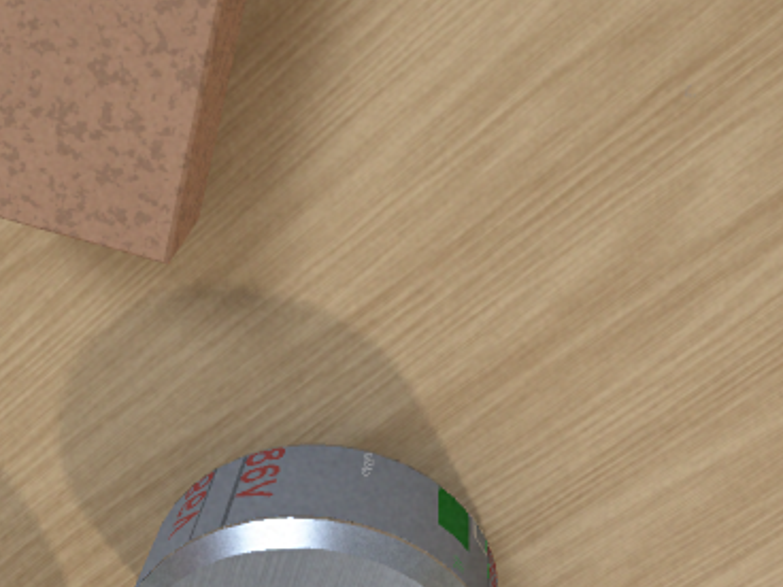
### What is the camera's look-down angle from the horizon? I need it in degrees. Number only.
65

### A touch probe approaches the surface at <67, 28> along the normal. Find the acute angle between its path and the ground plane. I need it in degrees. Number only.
90

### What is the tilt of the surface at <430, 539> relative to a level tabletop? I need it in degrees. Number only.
90

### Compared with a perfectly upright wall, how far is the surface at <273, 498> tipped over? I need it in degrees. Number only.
0

